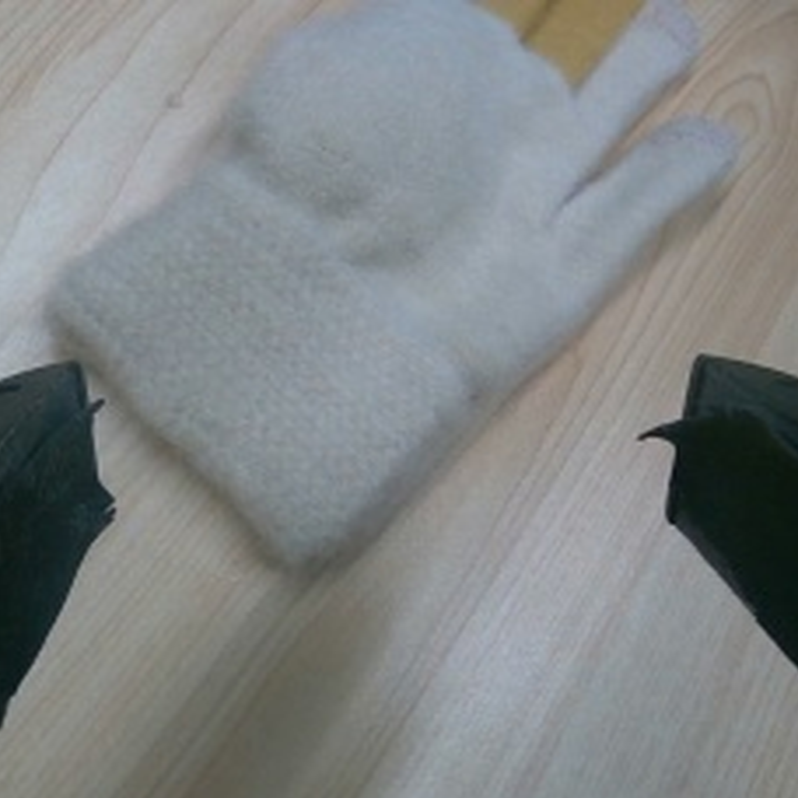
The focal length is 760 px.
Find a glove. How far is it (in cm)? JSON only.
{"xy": [327, 306], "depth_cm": 15.5}
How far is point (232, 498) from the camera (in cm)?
14.7
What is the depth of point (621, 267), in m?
0.191
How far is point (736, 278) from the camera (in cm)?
19.7
